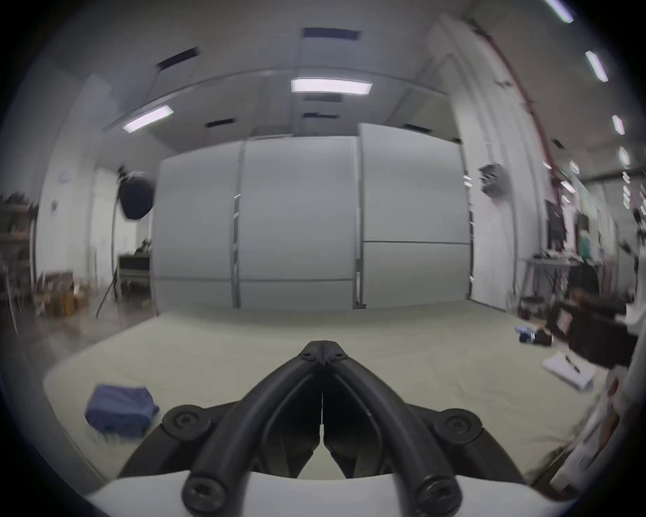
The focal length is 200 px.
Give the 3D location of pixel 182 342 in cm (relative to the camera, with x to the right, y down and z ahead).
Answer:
(-59.5, 35.5, 65.0)

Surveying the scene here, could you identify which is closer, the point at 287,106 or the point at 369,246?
the point at 369,246

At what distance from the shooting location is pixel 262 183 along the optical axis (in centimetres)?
153.0

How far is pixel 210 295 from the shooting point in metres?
1.529

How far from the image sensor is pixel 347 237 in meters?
1.579

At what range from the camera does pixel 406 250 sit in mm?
1592

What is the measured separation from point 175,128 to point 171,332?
819.8cm

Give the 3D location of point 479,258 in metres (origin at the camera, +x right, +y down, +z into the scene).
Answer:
(2.106, -0.005, 2.112)

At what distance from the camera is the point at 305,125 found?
6.281 meters

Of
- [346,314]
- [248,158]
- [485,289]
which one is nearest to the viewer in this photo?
[346,314]

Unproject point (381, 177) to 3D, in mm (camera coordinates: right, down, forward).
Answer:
(506, -701, 1561)

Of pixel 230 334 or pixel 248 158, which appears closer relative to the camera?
pixel 230 334

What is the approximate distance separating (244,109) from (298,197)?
605.4 centimetres

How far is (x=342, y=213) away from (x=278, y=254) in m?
0.613

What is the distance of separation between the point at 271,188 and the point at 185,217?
856 mm

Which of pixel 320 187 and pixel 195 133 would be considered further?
pixel 195 133

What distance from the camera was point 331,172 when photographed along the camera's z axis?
155.6cm

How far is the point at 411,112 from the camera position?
436.0 centimetres

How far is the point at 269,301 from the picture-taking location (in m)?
1.560

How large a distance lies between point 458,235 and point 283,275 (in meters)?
1.684

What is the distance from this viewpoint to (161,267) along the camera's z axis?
149.4 centimetres

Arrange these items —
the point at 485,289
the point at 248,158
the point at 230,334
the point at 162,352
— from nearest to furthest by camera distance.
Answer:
the point at 162,352
the point at 230,334
the point at 248,158
the point at 485,289

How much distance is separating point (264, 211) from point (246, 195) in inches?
8.74
